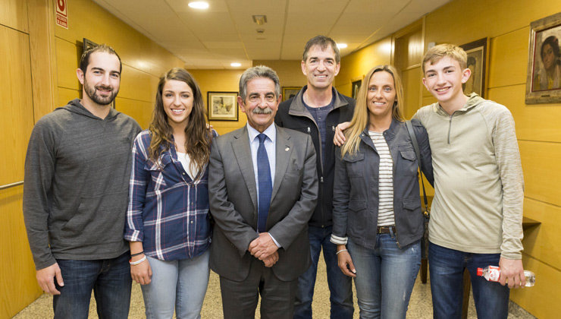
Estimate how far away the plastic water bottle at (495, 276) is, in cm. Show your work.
Edges: (476, 270), (535, 279)
Actual size ≈ 25.9 cm
Size in the image = √((535 - 476)² + (279 - 270)²) = 60 px
Focal length ≈ 350 px
Depth = focal length · actual size / size in the image = 350 · 25.9 / 60 = 151.1 cm
